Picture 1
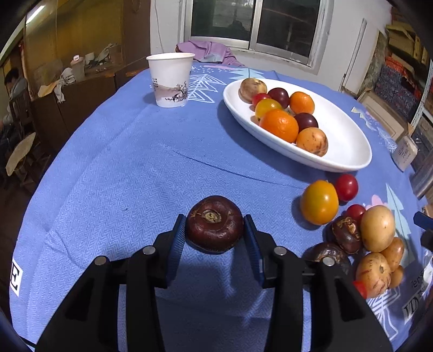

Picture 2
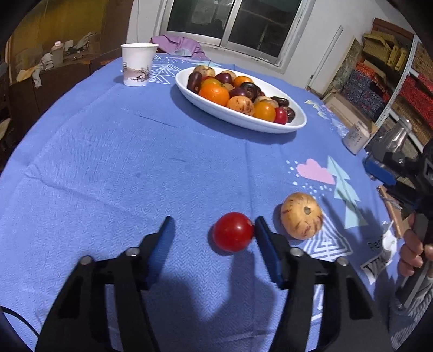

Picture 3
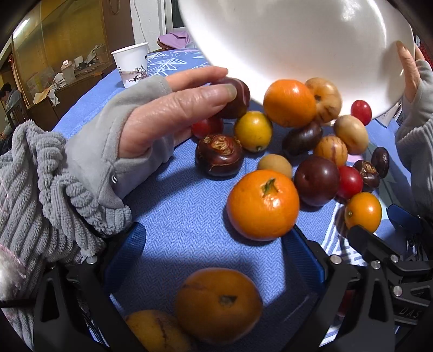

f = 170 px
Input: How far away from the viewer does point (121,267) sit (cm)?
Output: 7 centimeters.
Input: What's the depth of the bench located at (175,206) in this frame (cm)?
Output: 12 centimeters.
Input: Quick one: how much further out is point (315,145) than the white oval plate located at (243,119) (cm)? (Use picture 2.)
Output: 9 centimeters.
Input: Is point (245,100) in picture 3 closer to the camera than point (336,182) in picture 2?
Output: Yes.
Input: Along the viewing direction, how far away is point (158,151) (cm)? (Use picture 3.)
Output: 12 centimeters.
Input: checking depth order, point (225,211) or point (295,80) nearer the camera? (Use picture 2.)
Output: Point (225,211).
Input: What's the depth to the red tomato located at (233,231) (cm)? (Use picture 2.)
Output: 10 centimeters.
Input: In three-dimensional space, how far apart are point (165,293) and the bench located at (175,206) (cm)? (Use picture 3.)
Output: 6 centimeters.
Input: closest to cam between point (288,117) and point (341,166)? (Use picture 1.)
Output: Point (341,166).
